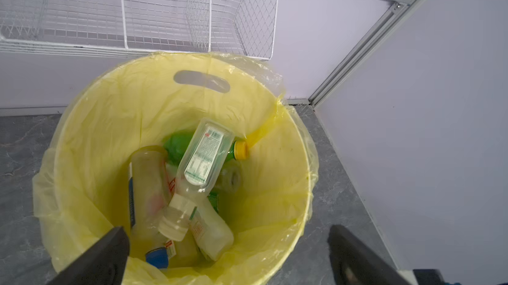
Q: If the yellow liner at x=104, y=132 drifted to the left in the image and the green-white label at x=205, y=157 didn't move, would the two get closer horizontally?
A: no
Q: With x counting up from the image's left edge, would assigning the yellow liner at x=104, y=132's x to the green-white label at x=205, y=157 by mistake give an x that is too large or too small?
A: too small
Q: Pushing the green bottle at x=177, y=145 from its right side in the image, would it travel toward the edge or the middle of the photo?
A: the edge
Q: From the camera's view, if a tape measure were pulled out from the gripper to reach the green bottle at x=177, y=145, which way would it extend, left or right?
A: left
